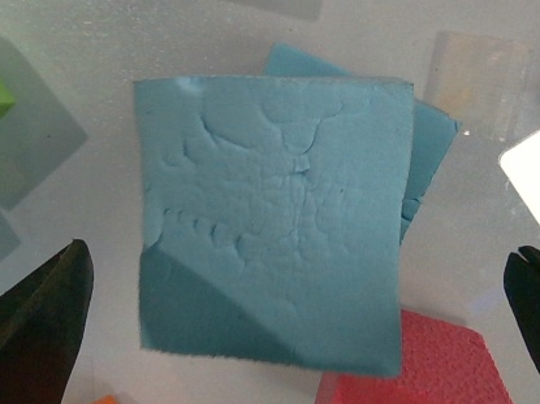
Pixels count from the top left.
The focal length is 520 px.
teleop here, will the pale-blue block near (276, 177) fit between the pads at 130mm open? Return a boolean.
True
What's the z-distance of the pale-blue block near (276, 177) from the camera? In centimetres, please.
The depth is 10.6cm.
